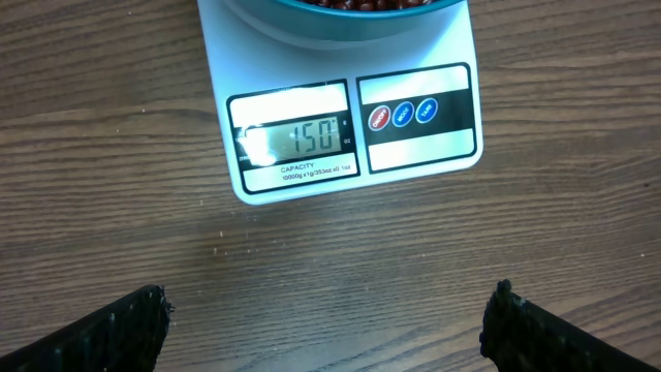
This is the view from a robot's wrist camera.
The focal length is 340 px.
Between the bowl located at (331, 24) and the surface at (108, 174), the one more in the foreground is the bowl located at (331, 24).
Looking through the camera, the scale located at (419, 155) is about 20.0 cm away.
Along the camera's viewing axis, the surface at (432, 244) is 21.8 cm out.
The display located at (300, 136) lies at roughly 19.1 cm from the camera.
